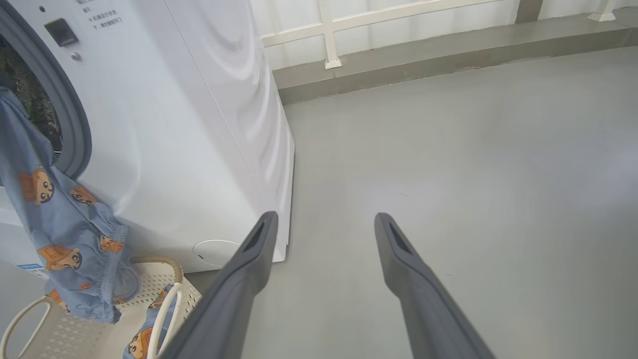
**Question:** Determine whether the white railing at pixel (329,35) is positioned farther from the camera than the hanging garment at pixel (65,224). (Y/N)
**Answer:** Y

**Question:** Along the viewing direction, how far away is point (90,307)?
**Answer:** 37.8 cm

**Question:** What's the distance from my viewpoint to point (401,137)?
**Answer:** 75.1 cm

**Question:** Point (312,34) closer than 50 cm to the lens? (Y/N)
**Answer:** N

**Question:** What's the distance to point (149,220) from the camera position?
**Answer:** 39.0 cm

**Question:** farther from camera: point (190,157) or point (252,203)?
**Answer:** point (252,203)

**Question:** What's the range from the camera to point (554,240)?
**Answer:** 44.3 cm

